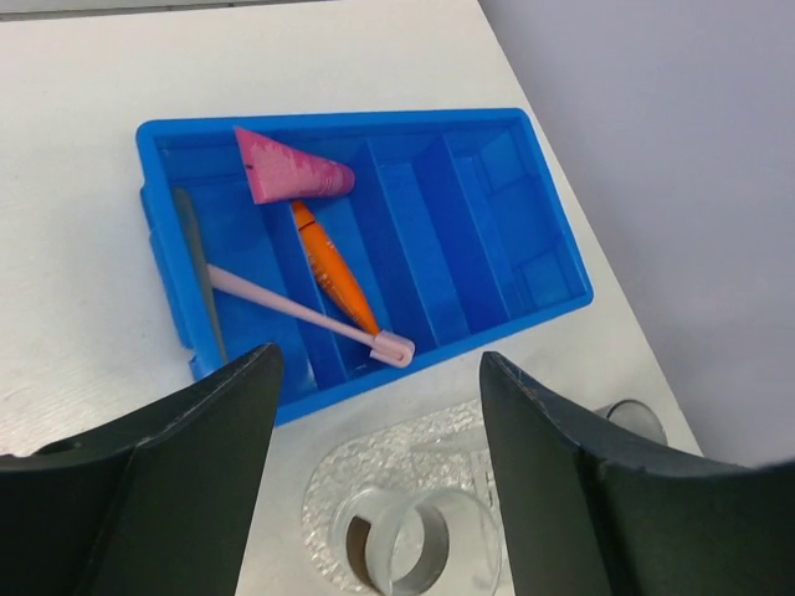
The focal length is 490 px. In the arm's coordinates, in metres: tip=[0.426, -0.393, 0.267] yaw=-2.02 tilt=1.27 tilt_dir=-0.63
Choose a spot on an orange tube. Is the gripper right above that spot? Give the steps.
Orange tube: pixel (332, 273)
Where the gripper would land: (221, 420)
Error right in the picture ≈ 0.063 m
Error up in the picture ≈ 0.114 m
Picture right, in the arm's axes = (cos(yaw), sin(yaw)) = (cos(-2.02), sin(-2.02)) = (-0.434, -0.901)
Picture up, in the arm's axes = (-sin(yaw), cos(yaw)) = (0.901, -0.434)
Move = error right × picture right + error up × picture up = 0.063 × (-0.434, -0.901) + 0.114 × (0.901, -0.434) = (0.075, -0.106) m
Target = tip + move = (0.426, -0.393) + (0.075, -0.106) = (0.501, -0.499) m
Length of the move = √(0.075² + (-0.106)²) = 0.130 m
Lined up (within 0.02 m)? 0.130 ≥ 0.02, so no
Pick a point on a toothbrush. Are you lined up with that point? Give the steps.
Toothbrush: pixel (390, 348)
Where the gripper would land: (221, 420)
Error right in the picture ≈ 0.087 m
Error up in the picture ≈ 0.046 m
Picture right, in the arm's axes = (cos(yaw), sin(yaw)) = (cos(-2.02), sin(-2.02)) = (-0.434, -0.901)
Picture up, in the arm's axes = (-sin(yaw), cos(yaw)) = (0.901, -0.434)
Move = error right × picture right + error up × picture up = 0.087 × (-0.434, -0.901) + 0.046 × (0.901, -0.434) = (0.004, -0.098) m
Target = tip + move = (0.426, -0.393) + (0.004, -0.098) = (0.430, -0.491) m
Length of the move = √(0.004² + (-0.098)²) = 0.098 m
Lined up (within 0.02 m)? 0.098 ≥ 0.02, so no
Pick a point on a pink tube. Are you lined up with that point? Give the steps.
Pink tube: pixel (282, 173)
Where the gripper would land: (221, 420)
Error right in the picture ≈ 0.001 m
Error up in the picture ≈ 0.150 m
Picture right, in the arm's axes = (cos(yaw), sin(yaw)) = (cos(-2.02), sin(-2.02)) = (-0.434, -0.901)
Picture up, in the arm's axes = (-sin(yaw), cos(yaw)) = (0.901, -0.434)
Move = error right × picture right + error up × picture up = 0.001 × (-0.434, -0.901) + 0.150 × (0.901, -0.434) = (0.135, -0.066) m
Target = tip + move = (0.426, -0.393) + (0.135, -0.066) = (0.561, -0.459) m
Length of the move = √(0.135² + (-0.066)²) = 0.150 m
Lined up (within 0.02 m)? 0.150 ≥ 0.02, so no
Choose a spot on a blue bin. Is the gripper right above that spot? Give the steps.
Blue bin: pixel (451, 232)
Where the gripper would land: (221, 420)
Error right in the picture ≈ 0.181 m
Error up in the picture ≈ 0.182 m
Picture right, in the arm's axes = (cos(yaw), sin(yaw)) = (cos(-2.02), sin(-2.02)) = (-0.434, -0.901)
Picture up, in the arm's axes = (-sin(yaw), cos(yaw)) = (0.901, -0.434)
Move = error right × picture right + error up × picture up = 0.181 × (-0.434, -0.901) + 0.182 × (0.901, -0.434) = (0.085, -0.242) m
Target = tip + move = (0.426, -0.393) + (0.085, -0.242) = (0.511, -0.635) m
Length of the move = √(0.085² + (-0.242)²) = 0.256 m
Lined up (within 0.02 m)? 0.256 ≥ 0.02, so no
